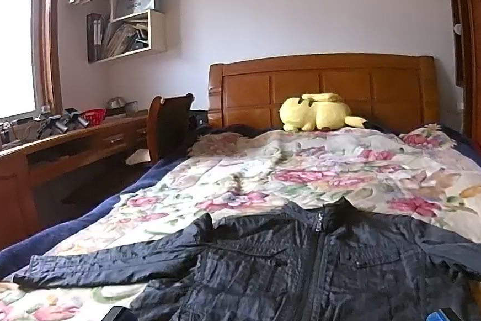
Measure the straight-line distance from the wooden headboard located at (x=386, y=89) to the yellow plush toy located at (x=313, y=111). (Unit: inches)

21.2 in

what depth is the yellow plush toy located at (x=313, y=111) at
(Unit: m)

1.788 m

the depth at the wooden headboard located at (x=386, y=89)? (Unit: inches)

76.4 in

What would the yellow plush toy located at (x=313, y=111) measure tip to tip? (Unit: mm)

382 mm

